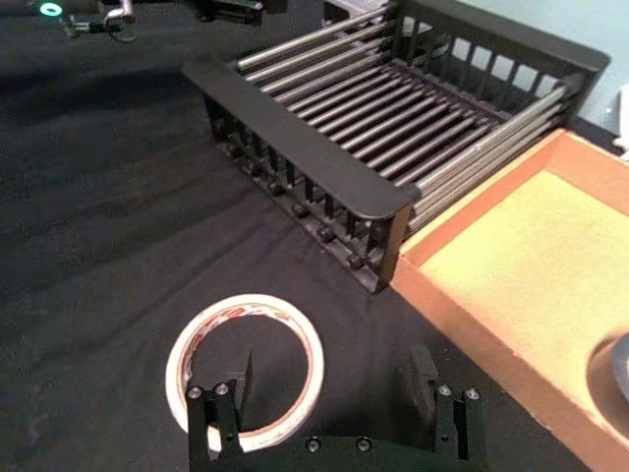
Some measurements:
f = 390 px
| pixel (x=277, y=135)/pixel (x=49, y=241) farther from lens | pixel (x=49, y=241) |
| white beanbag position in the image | not found |
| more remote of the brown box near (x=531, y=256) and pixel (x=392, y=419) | brown box near (x=531, y=256) |
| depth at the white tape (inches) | 10.1 |
